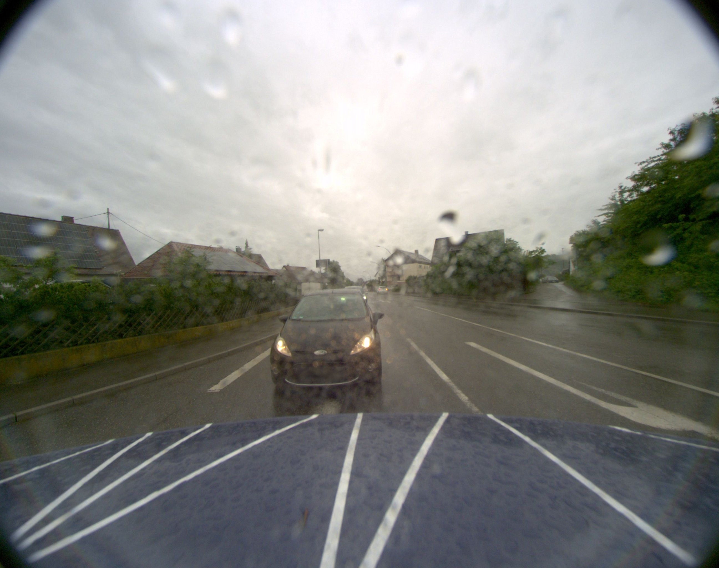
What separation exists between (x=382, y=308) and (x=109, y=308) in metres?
13.3

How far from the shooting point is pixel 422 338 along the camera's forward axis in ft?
24.6

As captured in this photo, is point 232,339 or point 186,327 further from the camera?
point 232,339

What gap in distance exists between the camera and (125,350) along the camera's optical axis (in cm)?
591

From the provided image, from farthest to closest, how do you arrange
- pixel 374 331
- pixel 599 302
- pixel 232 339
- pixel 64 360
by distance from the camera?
pixel 599 302
pixel 232 339
pixel 64 360
pixel 374 331

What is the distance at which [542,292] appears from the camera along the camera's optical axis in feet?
66.9

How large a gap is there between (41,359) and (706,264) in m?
20.8

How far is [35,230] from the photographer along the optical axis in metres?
20.4

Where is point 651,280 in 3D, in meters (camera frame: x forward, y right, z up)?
(11.89, 13.70, 0.29)

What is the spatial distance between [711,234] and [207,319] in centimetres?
2158

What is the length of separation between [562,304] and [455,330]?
9.95 m

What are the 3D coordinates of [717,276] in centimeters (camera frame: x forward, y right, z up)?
(945, 1336, 41)

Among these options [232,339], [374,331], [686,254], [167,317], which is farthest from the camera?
[686,254]

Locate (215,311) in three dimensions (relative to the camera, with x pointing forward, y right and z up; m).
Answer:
(8.26, -4.75, -0.80)

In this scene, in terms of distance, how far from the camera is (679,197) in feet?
35.7

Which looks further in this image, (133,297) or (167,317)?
(167,317)

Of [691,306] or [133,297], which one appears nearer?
[133,297]

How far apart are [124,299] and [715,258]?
66.4 feet

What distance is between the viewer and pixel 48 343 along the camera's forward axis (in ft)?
16.0

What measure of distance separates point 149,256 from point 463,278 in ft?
82.8

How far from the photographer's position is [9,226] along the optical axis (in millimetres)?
19253

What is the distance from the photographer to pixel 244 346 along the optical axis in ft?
22.8

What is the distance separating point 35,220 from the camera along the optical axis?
20.9 m
